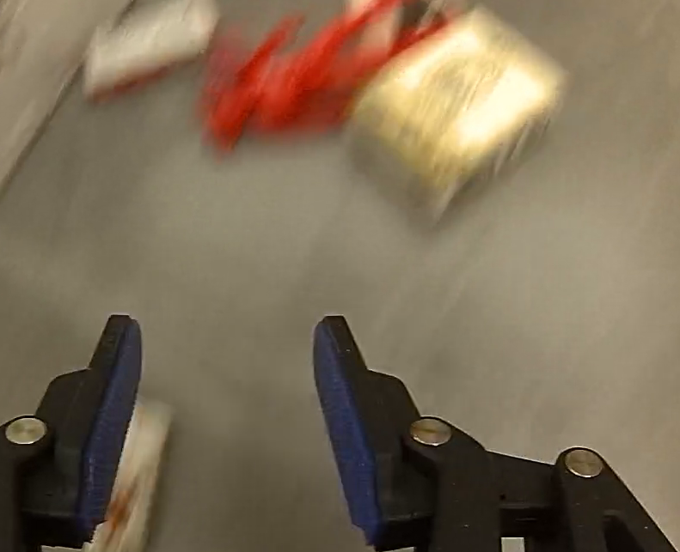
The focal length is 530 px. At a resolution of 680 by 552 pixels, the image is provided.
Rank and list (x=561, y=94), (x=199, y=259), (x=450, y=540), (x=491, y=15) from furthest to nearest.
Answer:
(x=491, y=15), (x=561, y=94), (x=199, y=259), (x=450, y=540)

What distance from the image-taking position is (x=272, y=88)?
8.41 inches

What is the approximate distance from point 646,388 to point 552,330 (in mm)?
44

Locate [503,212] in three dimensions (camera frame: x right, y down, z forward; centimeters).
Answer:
(6.5, -2.3, 20.2)

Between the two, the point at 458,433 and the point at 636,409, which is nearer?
the point at 458,433

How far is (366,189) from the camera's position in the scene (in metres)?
0.211

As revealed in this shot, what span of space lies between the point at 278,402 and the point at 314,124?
121mm

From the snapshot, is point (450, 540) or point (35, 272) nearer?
point (450, 540)

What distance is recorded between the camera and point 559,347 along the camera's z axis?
178 mm

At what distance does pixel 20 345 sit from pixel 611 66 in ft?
1.002

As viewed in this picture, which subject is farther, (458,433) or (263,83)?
(263,83)

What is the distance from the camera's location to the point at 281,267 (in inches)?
7.86

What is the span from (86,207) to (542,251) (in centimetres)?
19.5

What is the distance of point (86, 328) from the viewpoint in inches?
7.62

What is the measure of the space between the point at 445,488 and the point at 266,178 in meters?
0.168

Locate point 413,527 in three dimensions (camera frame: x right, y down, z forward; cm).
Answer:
(1.3, 3.8, 7.4)

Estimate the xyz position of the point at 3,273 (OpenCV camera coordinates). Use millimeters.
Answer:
(-151, 3, 206)

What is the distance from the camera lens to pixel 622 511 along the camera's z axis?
7.0 centimetres

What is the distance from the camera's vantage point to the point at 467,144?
0.187 m

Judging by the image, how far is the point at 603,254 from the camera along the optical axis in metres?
0.191

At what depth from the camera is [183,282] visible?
20.0 centimetres

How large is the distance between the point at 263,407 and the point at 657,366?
0.144 meters

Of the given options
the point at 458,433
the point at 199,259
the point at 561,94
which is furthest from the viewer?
the point at 561,94
